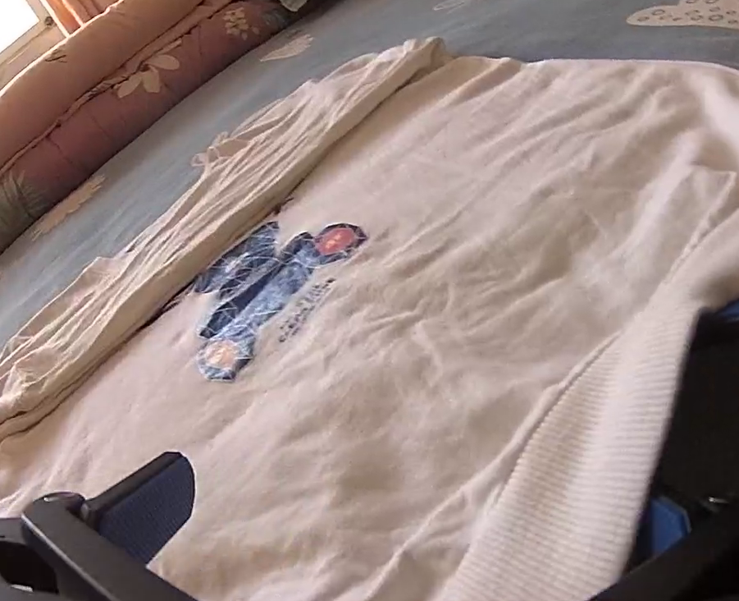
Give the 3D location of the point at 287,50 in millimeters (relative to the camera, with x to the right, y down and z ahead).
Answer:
(-116, -346, 795)

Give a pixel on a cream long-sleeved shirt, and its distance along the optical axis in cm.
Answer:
(401, 287), 24.8 cm

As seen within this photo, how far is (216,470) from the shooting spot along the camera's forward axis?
22.7 centimetres

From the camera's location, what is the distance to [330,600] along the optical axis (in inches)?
6.31

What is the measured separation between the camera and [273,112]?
0.547m

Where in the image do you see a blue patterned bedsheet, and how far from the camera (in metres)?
[565, 0], 0.436 metres

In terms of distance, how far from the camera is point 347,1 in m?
0.899

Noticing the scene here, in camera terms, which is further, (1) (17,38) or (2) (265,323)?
(1) (17,38)

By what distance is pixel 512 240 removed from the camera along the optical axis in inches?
9.45

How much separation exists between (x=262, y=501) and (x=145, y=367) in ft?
0.491

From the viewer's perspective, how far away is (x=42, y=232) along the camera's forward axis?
0.798m

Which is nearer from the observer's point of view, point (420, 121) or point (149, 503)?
point (149, 503)

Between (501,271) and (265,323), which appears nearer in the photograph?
(501,271)

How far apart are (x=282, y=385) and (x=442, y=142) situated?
0.174 meters

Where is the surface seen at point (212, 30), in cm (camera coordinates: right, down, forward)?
(-28.3, -48.0, 99.2)

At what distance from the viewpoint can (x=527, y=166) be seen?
277 millimetres

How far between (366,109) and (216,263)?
0.147 m

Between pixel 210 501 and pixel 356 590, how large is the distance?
8.0 cm

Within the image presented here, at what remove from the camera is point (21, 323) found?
51.7 centimetres
